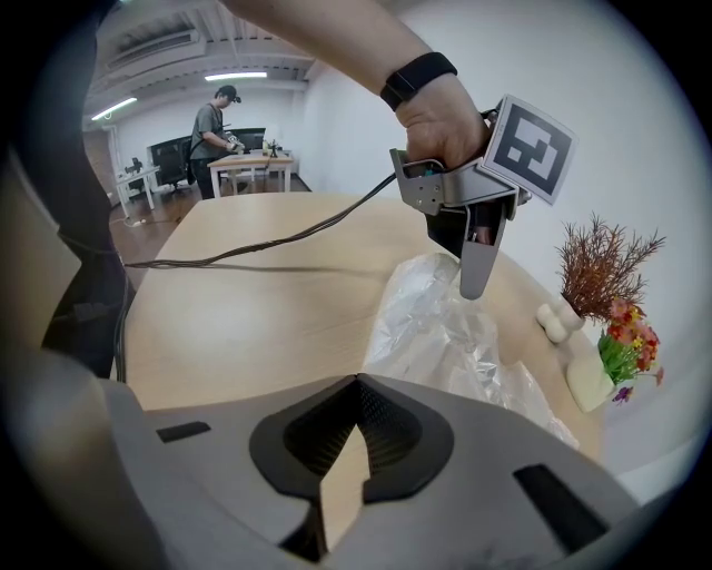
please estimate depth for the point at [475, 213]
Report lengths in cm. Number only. 12.1
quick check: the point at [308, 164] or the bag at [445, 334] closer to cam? bag at [445, 334]
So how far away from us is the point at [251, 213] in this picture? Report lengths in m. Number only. 0.346
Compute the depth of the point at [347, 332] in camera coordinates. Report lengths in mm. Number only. 179
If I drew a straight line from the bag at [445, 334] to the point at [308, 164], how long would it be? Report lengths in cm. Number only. 355.0
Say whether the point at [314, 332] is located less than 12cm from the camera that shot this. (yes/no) No
